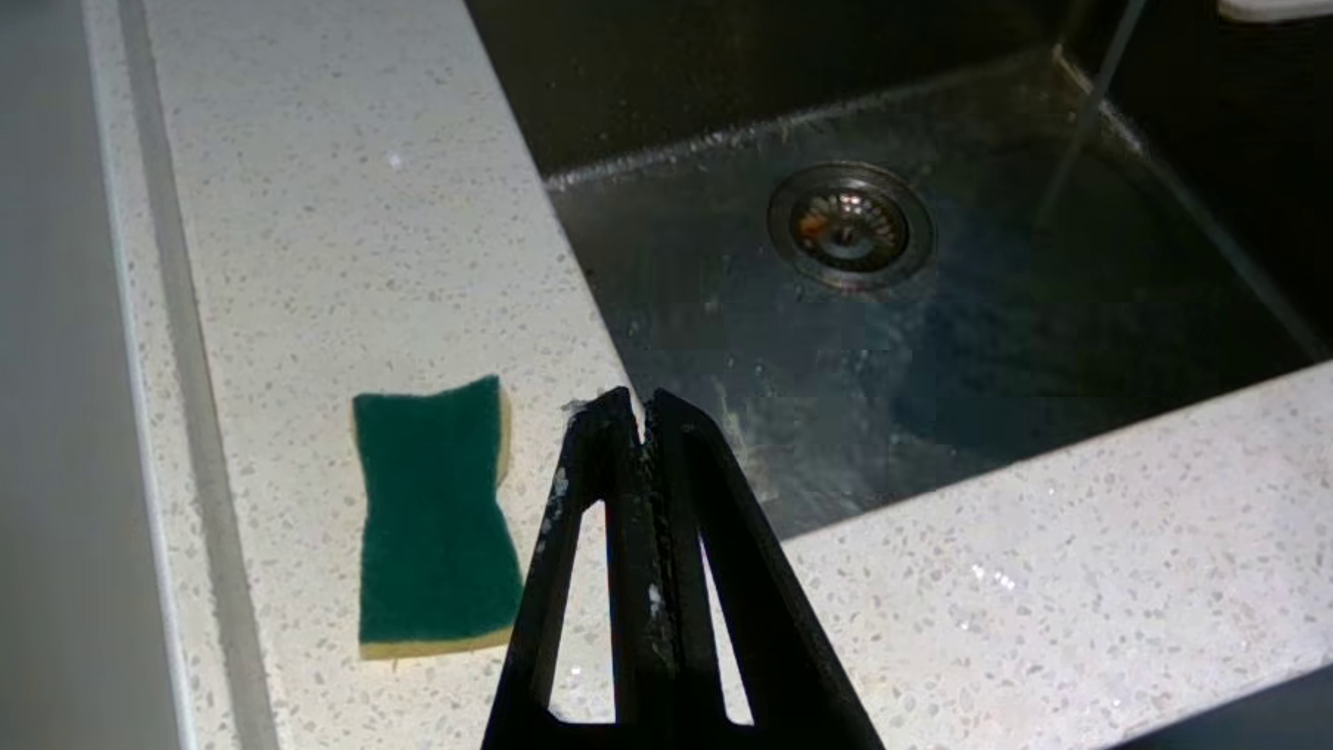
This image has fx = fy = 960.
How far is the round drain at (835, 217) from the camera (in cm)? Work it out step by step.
True size ~ 11.9 cm
Edges: (777, 191), (925, 259)
Size in the image = sqrt((925 - 777)**2 + (259 - 191)**2) = 163 px
Distance = focal length * true size / size in the image = 960 * 11.9 / 163 = 70.1 cm
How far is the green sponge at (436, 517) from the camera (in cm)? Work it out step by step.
True size ~ 4.7 cm
Edges: (367, 523), (501, 513)
Size in the image = sqrt((501 - 367)**2 + (523 - 513)**2) = 134 px
Distance = focal length * true size / size in the image = 960 * 4.7 / 134 = 33.7 cm
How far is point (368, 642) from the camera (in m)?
0.32
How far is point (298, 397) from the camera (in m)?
0.37
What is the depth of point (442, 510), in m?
0.33
